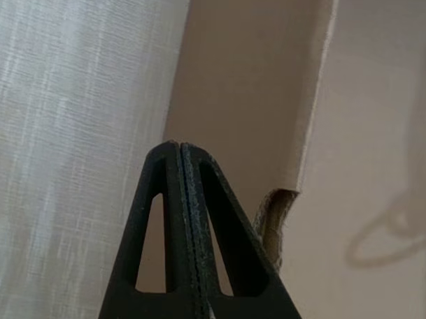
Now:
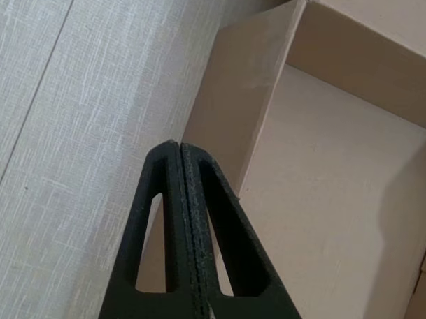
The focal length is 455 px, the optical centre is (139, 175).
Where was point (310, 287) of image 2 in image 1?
[393, 299]
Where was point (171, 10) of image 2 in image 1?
out of view
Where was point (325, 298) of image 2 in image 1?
[417, 312]
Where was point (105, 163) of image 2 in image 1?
[41, 150]
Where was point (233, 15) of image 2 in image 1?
out of view
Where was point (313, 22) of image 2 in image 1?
out of view
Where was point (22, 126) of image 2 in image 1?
out of view
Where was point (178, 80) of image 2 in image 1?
out of view
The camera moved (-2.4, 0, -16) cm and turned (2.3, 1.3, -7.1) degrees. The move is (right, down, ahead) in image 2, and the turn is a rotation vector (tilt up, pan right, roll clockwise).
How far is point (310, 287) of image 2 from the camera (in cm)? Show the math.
Same point in image 1: (393, 299)
Lens distortion: small
With the camera's turn undone = (393, 299) rotated by (-2.3, -1.3, 7.1) degrees = (365, 347)
Parallax in y = 347 - 287 = 60 px
Pixels from centre = 347 - 175 = 172 px
Depth = (focal length * move down - pixels from centre * move ahead) / parallax = (455 * 0 - 172 * (-16)) / 60 = (0 - (-2752)) / 60 = 2752 / 60 = 45.9 cm
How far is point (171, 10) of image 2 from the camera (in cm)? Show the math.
Same point in image 1: out of view, so can't triangulate
Estimated depth ≈ 38.8 cm
